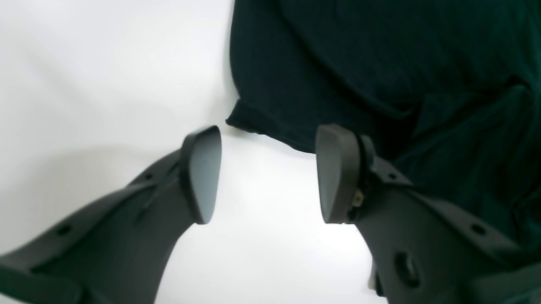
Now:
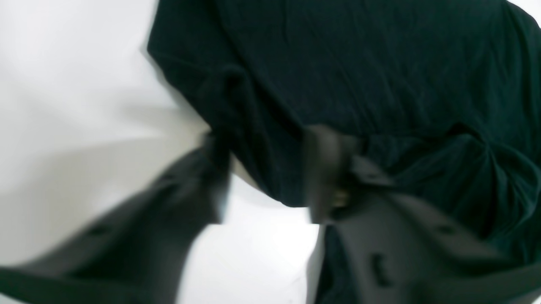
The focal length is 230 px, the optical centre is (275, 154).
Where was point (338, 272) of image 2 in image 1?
hidden
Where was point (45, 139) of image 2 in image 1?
[181, 90]
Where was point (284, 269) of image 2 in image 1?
hidden
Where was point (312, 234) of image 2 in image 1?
hidden
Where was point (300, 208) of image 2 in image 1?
hidden
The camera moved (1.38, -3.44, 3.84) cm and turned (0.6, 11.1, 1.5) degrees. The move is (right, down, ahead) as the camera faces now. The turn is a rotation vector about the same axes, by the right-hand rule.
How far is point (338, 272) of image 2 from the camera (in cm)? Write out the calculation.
Match in image 1: hidden, so can't triangulate
Estimated depth ~ 15.2 cm
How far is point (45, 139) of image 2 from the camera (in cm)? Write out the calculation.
Match in image 1: (181, 90)
Lens distortion: small
Corrected for the turn = (181, 90) rotated by (-0.6, -11.1, -1.5) degrees = (122, 89)
Disparity in x = 122 - 45 = 77 px
Pixels from centre = 122 - 275 = -153 px
Depth = (focal length * move right - pixels from centre * move ahead) / disparity = (230 * 1.38 - (-153) * 3.84) / 77 = (317.4 - (-587.52)) / 77 = 904.92 / 77 = 11.8 cm
